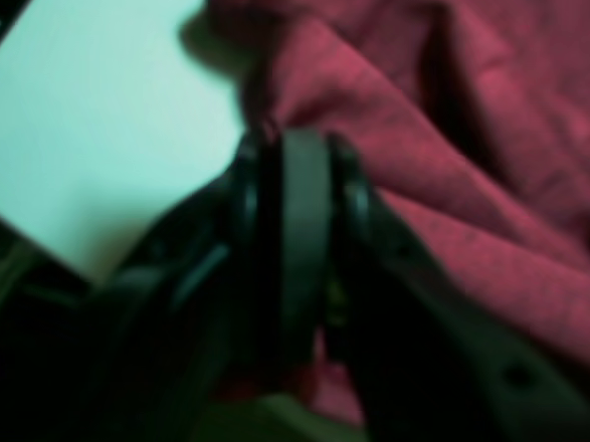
How far from the camera would you say the point at (317, 188) is?
Options: 2.5 cm | 9.9 cm | 5.0 cm | 19.7 cm
Answer:
9.9 cm
Is the point at (588, 231) further back in the scene than the point at (471, 272)?
Options: Yes | No
Answer:
Yes
In this photo, does the point at (178, 48) lie less than 9.9 cm from the point the shot was taken from?
Options: Yes | No
Answer:
No
What depth would a depth sensor at the camera report for the point at (336, 178)?
Options: 10.2 cm | 3.3 cm | 5.8 cm
Answer:
10.2 cm
Does the gap between the lens and the point at (418, 84) exceed 50 cm?
Options: No | Yes
Answer:
No
